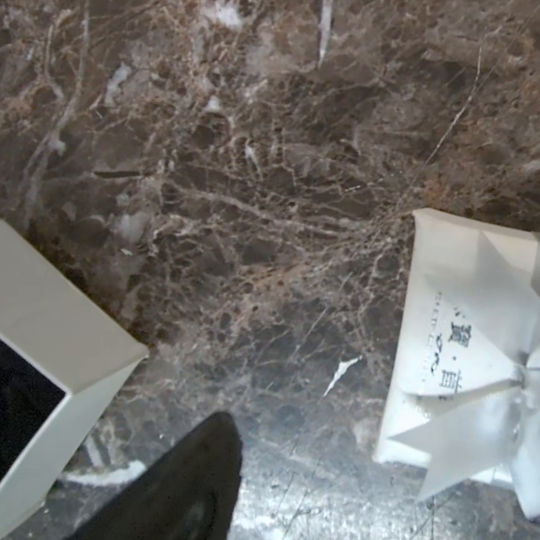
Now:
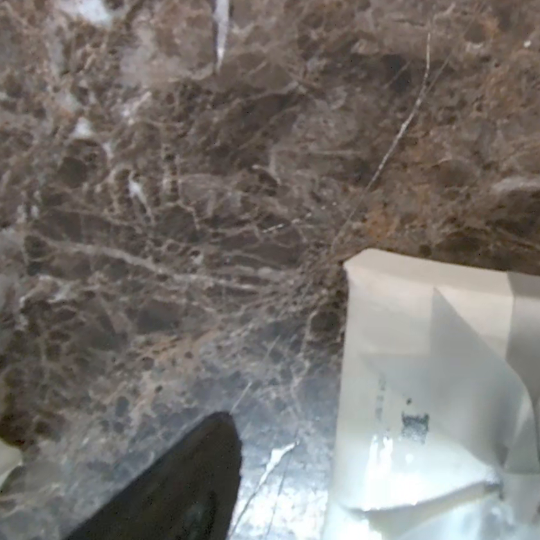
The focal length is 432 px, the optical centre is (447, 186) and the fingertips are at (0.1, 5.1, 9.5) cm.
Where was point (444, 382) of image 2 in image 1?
[485, 299]
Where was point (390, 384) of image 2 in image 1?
[444, 299]
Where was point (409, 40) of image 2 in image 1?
[466, 52]
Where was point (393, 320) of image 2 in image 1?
[449, 252]
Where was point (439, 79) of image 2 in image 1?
[486, 82]
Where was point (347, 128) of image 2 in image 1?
[414, 115]
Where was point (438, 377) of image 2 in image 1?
[480, 294]
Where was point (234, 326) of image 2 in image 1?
[317, 262]
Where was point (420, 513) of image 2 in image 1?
[460, 399]
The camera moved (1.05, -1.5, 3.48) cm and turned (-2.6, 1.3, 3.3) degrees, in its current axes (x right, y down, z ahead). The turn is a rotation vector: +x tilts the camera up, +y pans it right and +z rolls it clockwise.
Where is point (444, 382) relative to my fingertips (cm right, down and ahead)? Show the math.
Same point in image 1: (485, 299)
Lens distortion: small
Without the rotation = (485, 299) rotated by (2.6, -1.3, -3.3) degrees = (481, 276)
Parallax in y = 276 - 382 = -106 px
Pixels from centre = 276 - 186 = 90 px
Depth = (focal length × move down - pixels from centre × move ahead) / parallax = (432 × (-1.5) - 90 × 3.48) / (-106) = (-648 - 313.2) / (-106) = -961.2 / (-106) = 9.1 cm
Right of the camera ≈ -0.1 cm
Down from the camera ≈ 3.9 cm
From the fingertips = (right, down, depth) - fingertips = (-0.1, 3.9, 9.1) - (0.1, 5.1, 9.5) = (-0.2, -1.2, -0.4) cm
Between the fingers? maybe
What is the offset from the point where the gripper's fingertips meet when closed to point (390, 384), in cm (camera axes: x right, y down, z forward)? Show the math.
Same point in image 1: (444, 299)
Lens distortion: small
Without the rotation = (444, 299) rotated by (2.6, -1.3, -3.3) degrees = (440, 279)
Parallax in y = 279 - 384 = -105 px
Pixels from centre = 279 - 186 = 93 px
Depth = (focal length × move down - pixels from centre × move ahead) / parallax = (432 × (-1.5) - 93 × 3.48) / (-105) = (-648 - 323.64) / (-105) = -971.64 / (-105) = 9.3 cm
Right of the camera ≈ -1.2 cm
Down from the camera ≈ 4.0 cm
From the fingertips = (right, down, depth) - fingertips = (-1.2, 4.0, 9.3) - (0.1, 5.1, 9.5) = (-1.3, -1.1, -0.2) cm
Between the fingers? maybe
